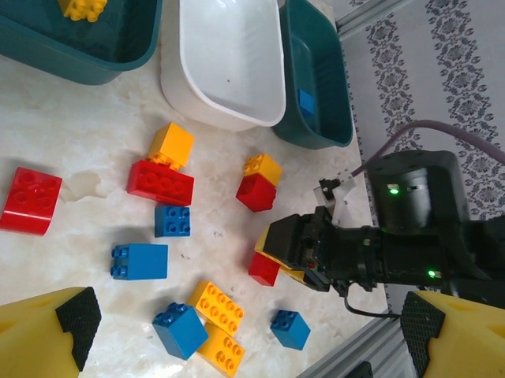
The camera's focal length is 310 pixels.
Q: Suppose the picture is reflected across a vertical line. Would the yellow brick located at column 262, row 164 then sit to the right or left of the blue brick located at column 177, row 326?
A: left
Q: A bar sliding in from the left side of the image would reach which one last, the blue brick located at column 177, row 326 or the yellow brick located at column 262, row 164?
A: the yellow brick
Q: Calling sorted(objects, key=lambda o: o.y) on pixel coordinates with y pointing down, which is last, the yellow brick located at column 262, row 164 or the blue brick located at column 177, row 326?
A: the blue brick
